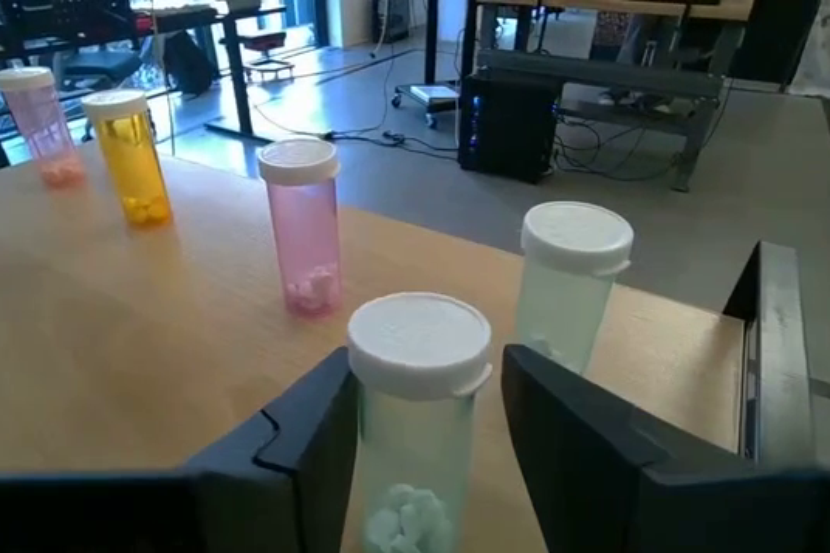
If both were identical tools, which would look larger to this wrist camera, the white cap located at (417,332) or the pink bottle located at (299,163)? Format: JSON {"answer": "the white cap"}
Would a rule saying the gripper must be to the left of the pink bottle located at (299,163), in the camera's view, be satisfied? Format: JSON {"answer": "no"}
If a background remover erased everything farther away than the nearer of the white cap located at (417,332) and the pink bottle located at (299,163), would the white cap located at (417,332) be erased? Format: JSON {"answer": "no"}
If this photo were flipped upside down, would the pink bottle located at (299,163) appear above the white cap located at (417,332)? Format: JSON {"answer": "no"}
